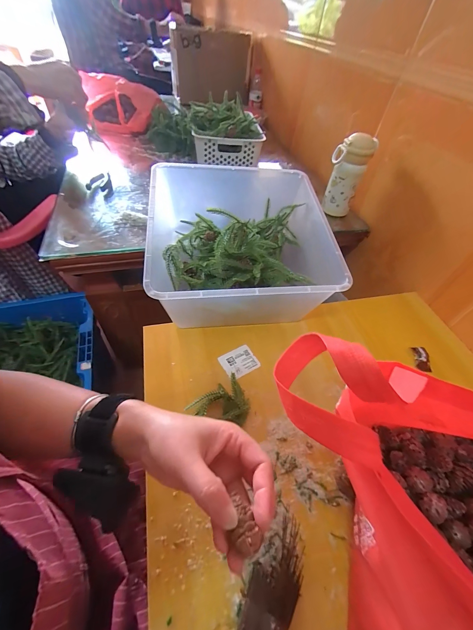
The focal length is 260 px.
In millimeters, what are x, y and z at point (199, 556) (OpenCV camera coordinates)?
(-40, 260, 277)

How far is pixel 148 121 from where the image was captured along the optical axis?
982mm

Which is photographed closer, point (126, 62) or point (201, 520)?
point (201, 520)

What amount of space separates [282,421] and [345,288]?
215 mm

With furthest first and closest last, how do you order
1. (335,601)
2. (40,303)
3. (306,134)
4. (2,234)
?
1. (306,134)
2. (40,303)
3. (2,234)
4. (335,601)

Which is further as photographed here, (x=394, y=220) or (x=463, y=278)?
(x=394, y=220)

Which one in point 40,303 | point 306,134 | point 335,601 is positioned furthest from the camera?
point 306,134

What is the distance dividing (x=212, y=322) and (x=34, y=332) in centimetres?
61.7

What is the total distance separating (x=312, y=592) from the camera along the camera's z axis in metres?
0.267

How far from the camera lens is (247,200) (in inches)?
22.45

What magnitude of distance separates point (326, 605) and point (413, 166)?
78.0 cm

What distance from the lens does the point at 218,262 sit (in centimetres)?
44.9

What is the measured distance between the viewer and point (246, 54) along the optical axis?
137.2cm

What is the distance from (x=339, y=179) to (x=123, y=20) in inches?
69.48

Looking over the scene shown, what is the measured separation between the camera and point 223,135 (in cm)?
73.3

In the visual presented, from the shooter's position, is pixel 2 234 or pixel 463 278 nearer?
pixel 463 278

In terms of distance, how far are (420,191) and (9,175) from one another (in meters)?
1.103

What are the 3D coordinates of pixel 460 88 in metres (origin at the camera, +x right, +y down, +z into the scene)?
(0.512, -0.517, 0.587)

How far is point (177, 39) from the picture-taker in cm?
124.8

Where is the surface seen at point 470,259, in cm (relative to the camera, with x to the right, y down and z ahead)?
(42.8, -10.1, 47.0)

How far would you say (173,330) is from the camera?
0.469 m

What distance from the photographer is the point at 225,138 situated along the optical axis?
731mm

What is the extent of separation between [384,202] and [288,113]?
70.8 cm
